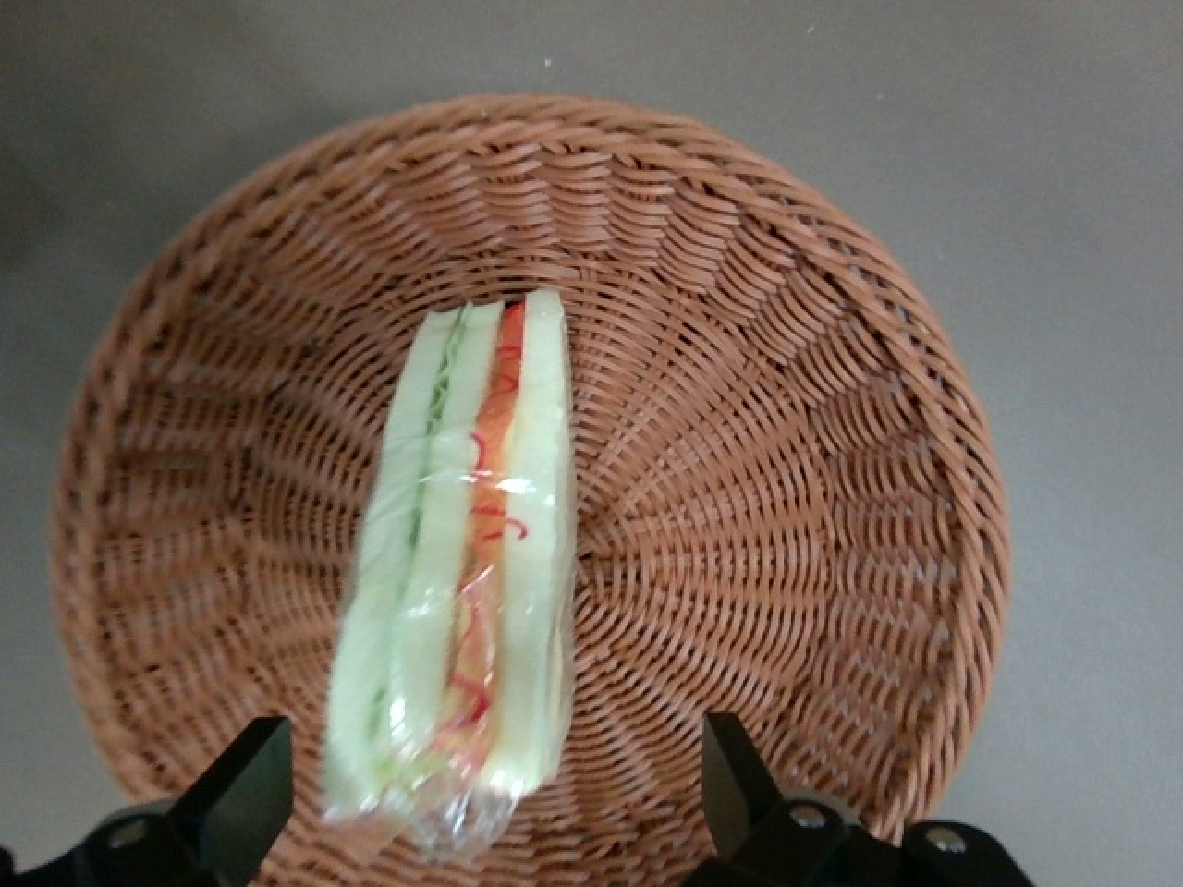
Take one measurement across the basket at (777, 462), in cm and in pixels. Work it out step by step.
True span ≈ 28.1 cm
Opposite edges: (56, 490), (1000, 490)
Apparent span = 1000 − 56 = 944 px
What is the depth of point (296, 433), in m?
0.25
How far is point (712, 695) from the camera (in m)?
0.26
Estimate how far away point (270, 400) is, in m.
0.25
